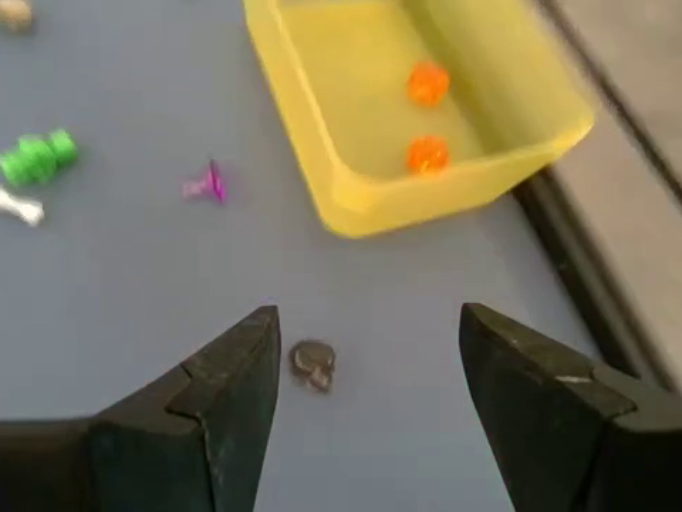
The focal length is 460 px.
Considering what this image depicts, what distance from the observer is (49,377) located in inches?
7.53

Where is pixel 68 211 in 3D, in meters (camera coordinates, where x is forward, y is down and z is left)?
(0.221, -0.022, 0.133)

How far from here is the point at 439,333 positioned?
0.232 metres

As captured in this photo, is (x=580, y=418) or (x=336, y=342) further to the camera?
(x=336, y=342)

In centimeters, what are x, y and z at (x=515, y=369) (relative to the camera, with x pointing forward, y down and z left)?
(8.1, 2.0, -3.0)

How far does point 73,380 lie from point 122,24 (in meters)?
0.208

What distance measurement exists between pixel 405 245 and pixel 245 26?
0.570 feet

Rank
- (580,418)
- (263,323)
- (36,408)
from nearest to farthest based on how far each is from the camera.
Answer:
(580,418) → (263,323) → (36,408)

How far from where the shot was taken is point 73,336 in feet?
0.654

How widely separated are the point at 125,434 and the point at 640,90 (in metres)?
1.960

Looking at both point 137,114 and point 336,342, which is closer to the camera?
point 336,342

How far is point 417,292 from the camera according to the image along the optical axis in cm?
23.9

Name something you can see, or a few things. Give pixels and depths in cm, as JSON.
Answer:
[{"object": "dark grey trinket", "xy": [314, 361], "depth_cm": 20.8}]

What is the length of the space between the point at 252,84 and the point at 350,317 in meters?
0.150

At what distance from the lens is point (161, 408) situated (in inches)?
2.41

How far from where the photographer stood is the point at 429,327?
0.232 metres

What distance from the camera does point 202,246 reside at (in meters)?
0.227

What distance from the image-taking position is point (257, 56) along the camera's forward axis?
0.919ft
